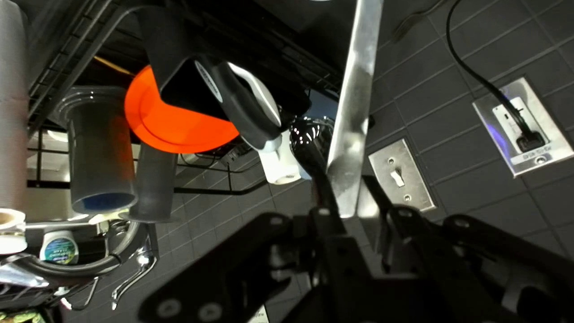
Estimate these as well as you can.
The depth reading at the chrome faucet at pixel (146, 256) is 72.8 cm.
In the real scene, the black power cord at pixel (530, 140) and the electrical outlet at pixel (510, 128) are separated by 2.6 cm, point to point.
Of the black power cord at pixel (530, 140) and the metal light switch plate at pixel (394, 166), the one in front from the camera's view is the black power cord.
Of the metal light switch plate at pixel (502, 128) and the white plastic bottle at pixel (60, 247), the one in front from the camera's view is the metal light switch plate.
